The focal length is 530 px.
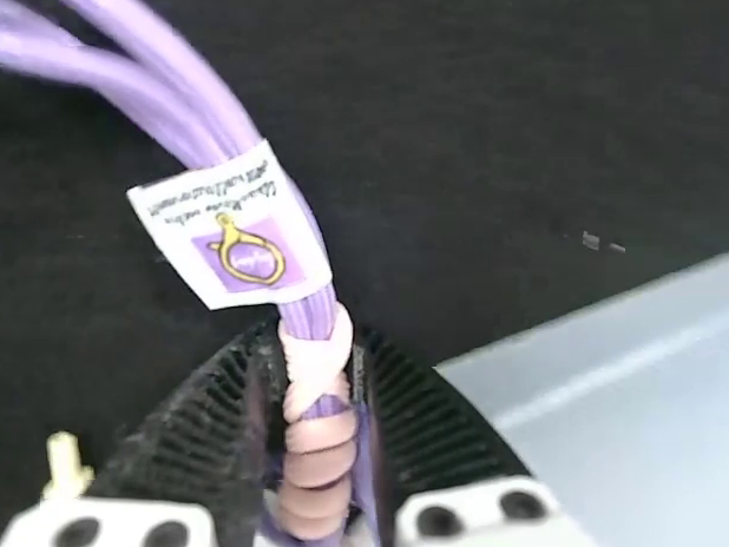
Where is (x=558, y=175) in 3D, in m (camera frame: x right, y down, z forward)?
(0.053, -0.027, 0.148)

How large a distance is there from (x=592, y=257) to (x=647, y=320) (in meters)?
0.028

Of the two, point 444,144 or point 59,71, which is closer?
point 59,71

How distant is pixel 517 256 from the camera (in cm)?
15.1

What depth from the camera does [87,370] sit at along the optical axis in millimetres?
133

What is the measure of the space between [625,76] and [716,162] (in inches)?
1.58

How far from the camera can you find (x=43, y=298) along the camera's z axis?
0.416ft

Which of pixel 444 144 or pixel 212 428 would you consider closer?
pixel 212 428

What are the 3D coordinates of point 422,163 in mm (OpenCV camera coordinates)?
(15, -29, 139)

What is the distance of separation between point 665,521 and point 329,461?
5.26 inches

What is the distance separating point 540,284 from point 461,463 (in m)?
0.079

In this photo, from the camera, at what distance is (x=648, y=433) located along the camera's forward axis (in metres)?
0.176

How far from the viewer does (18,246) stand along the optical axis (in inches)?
4.83

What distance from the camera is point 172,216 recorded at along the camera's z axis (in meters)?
0.102

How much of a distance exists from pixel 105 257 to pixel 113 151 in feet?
0.083

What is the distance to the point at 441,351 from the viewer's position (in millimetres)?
153

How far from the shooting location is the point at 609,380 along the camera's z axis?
0.549 ft

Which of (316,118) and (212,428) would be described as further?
(316,118)

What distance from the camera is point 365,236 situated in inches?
5.54

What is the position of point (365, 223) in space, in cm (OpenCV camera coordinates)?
(0.0, -1.3, 14.0)
